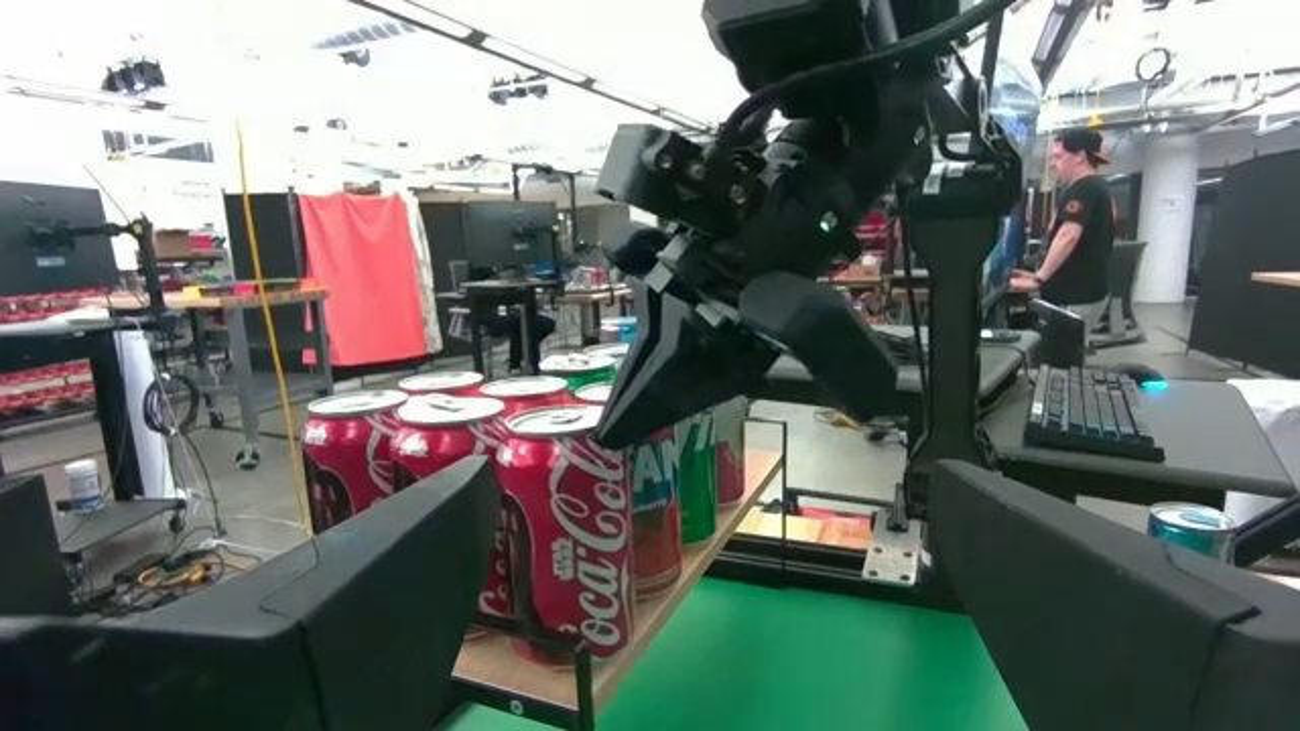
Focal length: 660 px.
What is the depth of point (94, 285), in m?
2.628
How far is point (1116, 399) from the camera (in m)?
1.017
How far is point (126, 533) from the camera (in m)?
2.853
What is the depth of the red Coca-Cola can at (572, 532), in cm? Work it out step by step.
Actual span ≈ 5.6 cm
Opposite edges: (513, 541), (630, 525)
Span in pixels = √((630 − 513)² + (541 − 525)²) = 118 px
Distance = focal length × actual span / span in pixels = 660 × 5.6 / 118 = 31.3 cm
